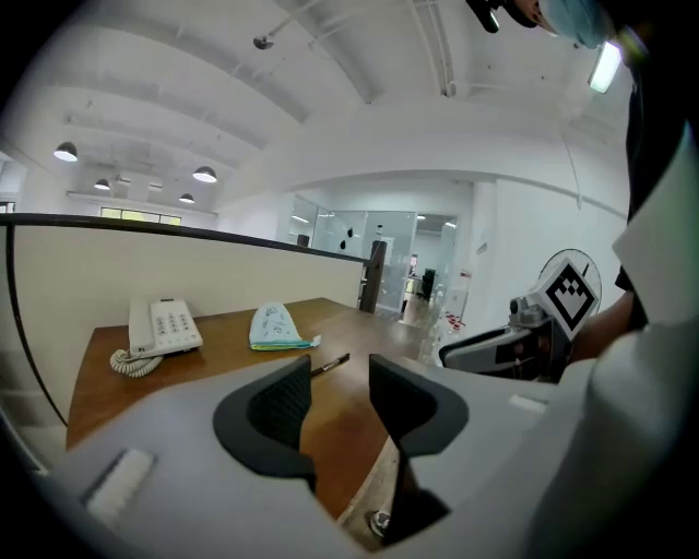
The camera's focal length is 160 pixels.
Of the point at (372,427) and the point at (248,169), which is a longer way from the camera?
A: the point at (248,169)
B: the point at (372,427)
A
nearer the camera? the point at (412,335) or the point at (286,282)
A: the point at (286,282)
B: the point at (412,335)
B
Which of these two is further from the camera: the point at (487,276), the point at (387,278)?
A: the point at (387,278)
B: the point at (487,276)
A
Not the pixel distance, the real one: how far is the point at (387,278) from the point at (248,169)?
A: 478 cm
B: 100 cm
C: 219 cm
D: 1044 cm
A
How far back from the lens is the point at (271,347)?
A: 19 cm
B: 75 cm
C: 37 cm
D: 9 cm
C
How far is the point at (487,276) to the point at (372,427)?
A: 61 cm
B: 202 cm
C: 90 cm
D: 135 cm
B
